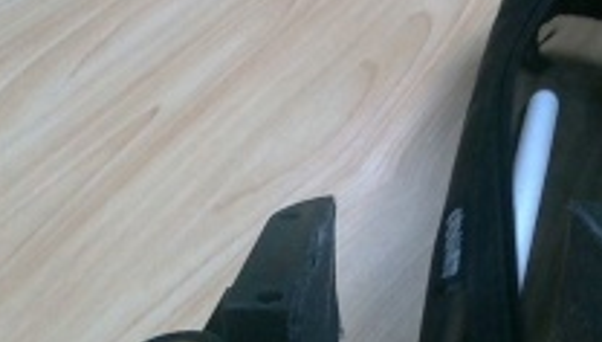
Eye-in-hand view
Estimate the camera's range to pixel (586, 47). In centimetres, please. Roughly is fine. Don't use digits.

Twenty-eight centimetres

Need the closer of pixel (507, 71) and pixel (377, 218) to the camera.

Pixel (507, 71)

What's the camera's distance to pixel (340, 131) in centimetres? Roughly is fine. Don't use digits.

Twenty-six centimetres

